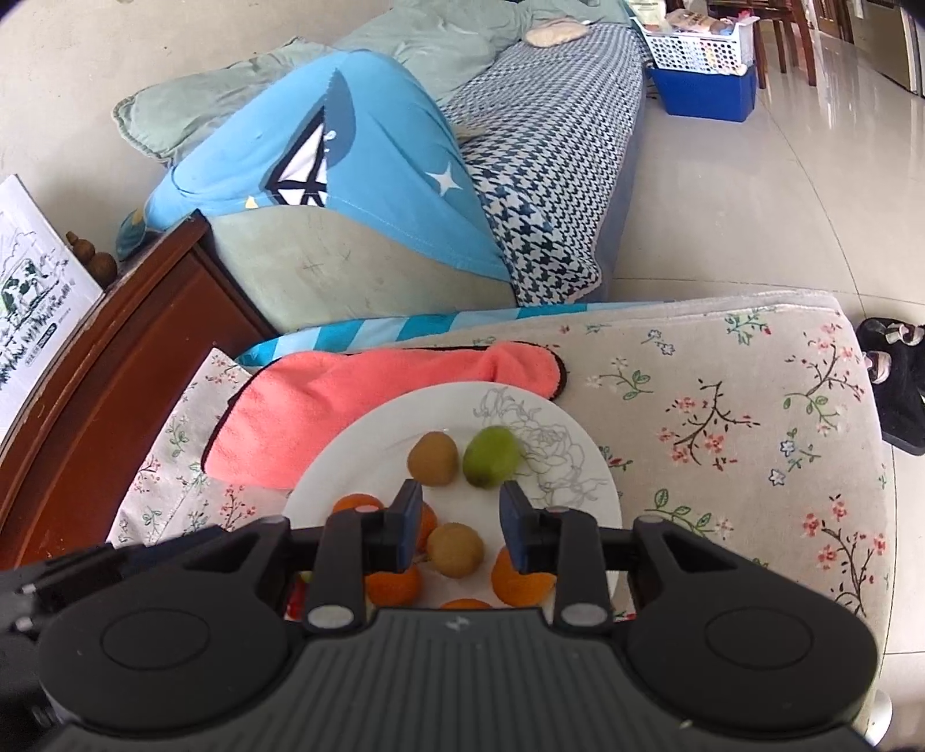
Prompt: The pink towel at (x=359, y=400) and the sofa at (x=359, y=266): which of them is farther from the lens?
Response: The sofa

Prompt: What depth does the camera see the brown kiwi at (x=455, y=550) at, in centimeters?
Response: 19.1 centimeters

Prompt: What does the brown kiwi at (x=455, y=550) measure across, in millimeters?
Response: 28 millimeters

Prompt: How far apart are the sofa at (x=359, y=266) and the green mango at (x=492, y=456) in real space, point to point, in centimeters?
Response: 23.8 centimeters

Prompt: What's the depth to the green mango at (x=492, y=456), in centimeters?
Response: 21.7 centimeters

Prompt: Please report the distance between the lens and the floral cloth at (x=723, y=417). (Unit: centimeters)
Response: 20.2 centimeters

